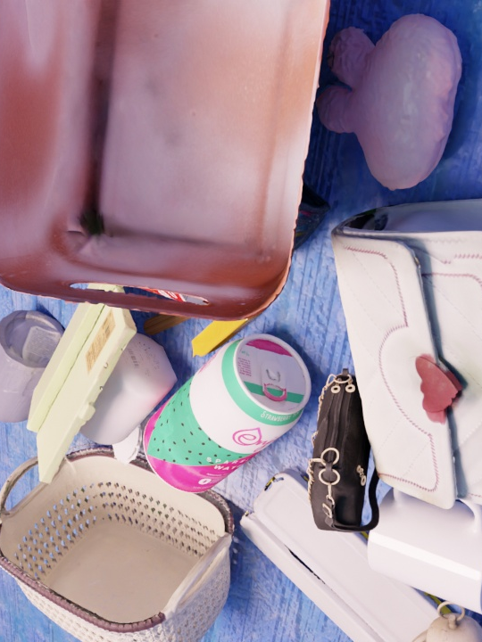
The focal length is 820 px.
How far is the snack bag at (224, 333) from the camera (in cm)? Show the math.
Edge pixels: (201, 356), (251, 316)
Physical size ≈ 5.7 cm
Size in pixels = √((251 − 201)² + (356 − 316)²) = 64 px
Distance = focal length × physical size / size in pixels = 820 × 5.7 / 64 = 73.0 cm
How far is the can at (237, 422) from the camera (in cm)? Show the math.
Edge pixels: (160, 477), (296, 351)
Physical size ≈ 16.3 cm
Size in pixels = √((296 − 160)² + (477 − 351)²) = 185 px
Distance = focal length × physical size / size in pixels = 820 × 16.3 / 185 = 72.2 cm
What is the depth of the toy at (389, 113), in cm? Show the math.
Edge pixels: (402, 16), (402, 189)
Physical size ≈ 11.3 cm
Size in pixels = 189 − 16 = 173 px
Distance = focal length × physical size / size in pixels = 820 × 11.3 / 173 = 53.6 cm
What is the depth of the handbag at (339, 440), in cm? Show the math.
Edge pixels: (343, 370), (351, 532)
Physical size ≈ 12.5 cm
Size in pixels = √((351 − 343)² + (532 − 370)²) = 162 px
Distance = focal length × physical size / size in pixels = 820 × 12.5 / 162 = 63.3 cm
